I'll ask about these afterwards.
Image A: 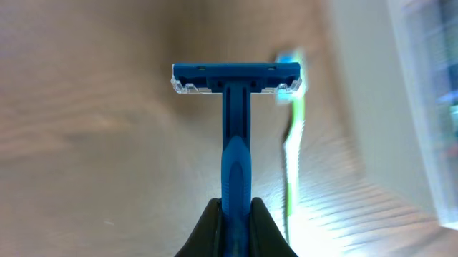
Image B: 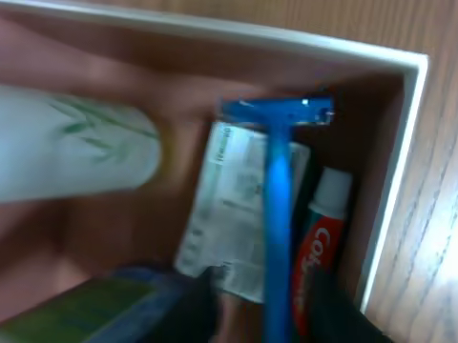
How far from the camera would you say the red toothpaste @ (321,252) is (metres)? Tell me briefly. The scene depth at the red toothpaste @ (321,252) is 0.138 m.
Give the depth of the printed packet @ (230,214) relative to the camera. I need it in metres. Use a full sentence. From where the picture was taken, the printed packet @ (230,214) is about 0.159 m away.
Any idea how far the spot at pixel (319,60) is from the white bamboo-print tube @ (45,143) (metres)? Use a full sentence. distance from the spot at pixel (319,60) to the white bamboo-print tube @ (45,143) is roughly 0.104 m
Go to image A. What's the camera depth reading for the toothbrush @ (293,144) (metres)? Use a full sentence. The camera sees the toothbrush @ (293,144) at a depth of 0.207 m.
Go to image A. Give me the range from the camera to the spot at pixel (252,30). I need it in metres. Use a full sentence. The spot at pixel (252,30) is at a depth of 0.208 m.
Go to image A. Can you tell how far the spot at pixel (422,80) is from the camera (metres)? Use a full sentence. The estimated depth of the spot at pixel (422,80) from the camera is 0.210 m.
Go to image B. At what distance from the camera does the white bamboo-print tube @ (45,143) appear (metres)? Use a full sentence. The picture puts the white bamboo-print tube @ (45,143) at a depth of 0.123 m.
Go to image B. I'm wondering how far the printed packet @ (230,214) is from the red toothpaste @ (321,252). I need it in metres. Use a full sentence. distance from the red toothpaste @ (321,252) to the printed packet @ (230,214) is roughly 0.049 m
